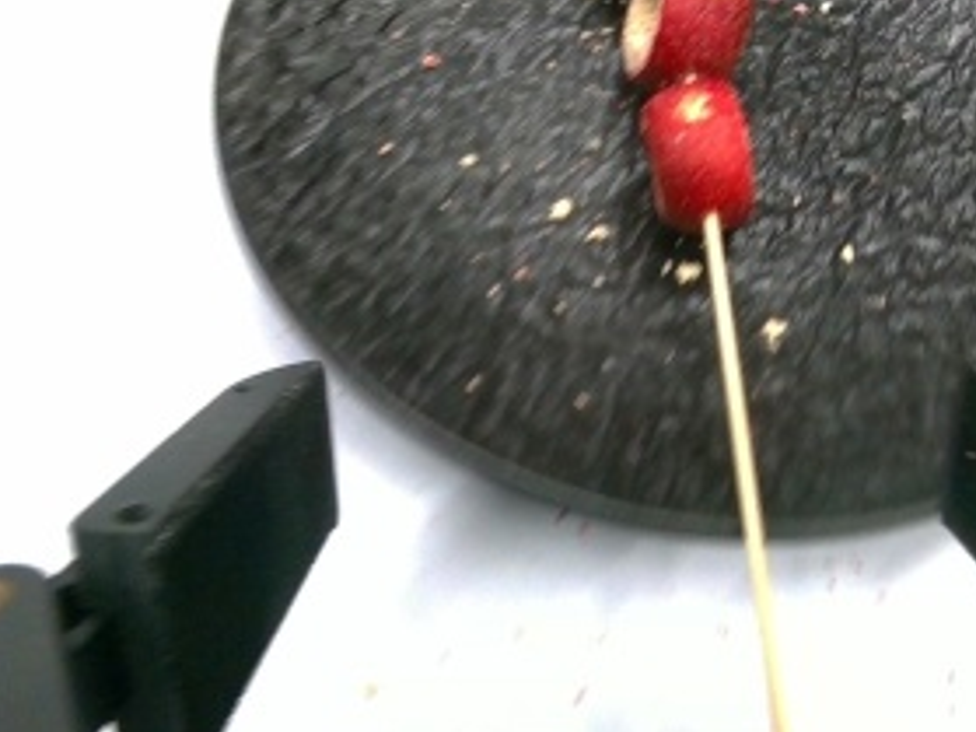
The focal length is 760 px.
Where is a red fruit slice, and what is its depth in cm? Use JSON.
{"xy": [687, 29], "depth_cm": 15.6}
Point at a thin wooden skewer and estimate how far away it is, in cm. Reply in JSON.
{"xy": [743, 450], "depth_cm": 12.8}
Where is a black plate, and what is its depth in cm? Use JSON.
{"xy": [963, 124], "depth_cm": 17.6}
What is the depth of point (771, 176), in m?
0.17
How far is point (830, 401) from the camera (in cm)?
14.1
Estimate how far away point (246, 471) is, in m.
0.08
